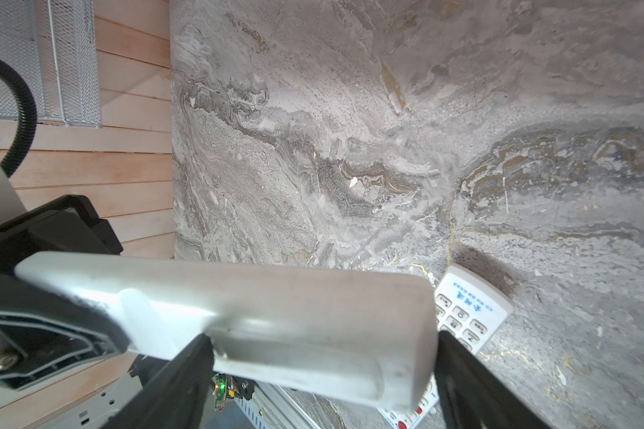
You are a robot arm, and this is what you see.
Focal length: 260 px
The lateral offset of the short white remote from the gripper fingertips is 12.0 cm to the right.
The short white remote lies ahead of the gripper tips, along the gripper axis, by 7.9 cm.
